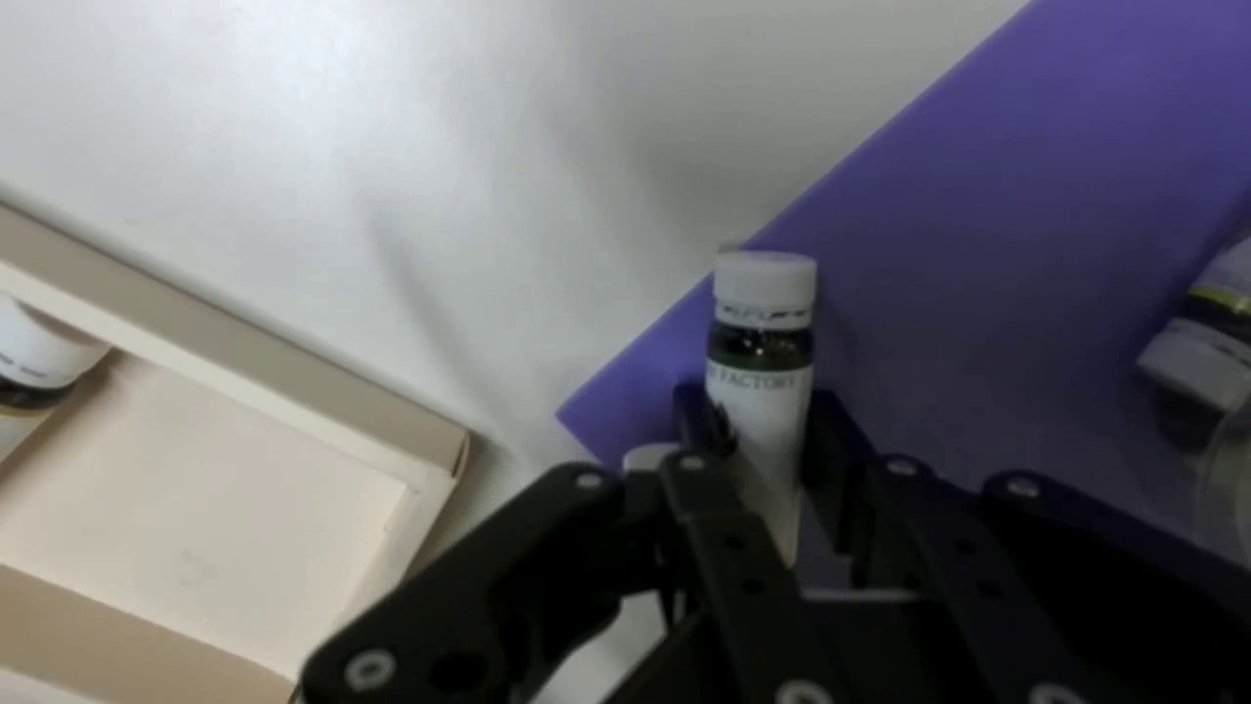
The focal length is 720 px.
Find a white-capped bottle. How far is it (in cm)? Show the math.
Position in the image: (765, 395)
Edges: (711, 403), (808, 411)
Apparent size = √((808 - 711)² + (411 - 403)²) = 97 px
Physical size ≈ 2.1 cm
Distance from the camera = focal length · physical size / apparent size = 720 · 2.1 / 97 = 15.6 cm
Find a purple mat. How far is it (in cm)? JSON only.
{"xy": [978, 243], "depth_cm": 17.5}
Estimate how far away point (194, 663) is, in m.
0.184
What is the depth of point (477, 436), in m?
0.179
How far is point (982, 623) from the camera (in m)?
0.082
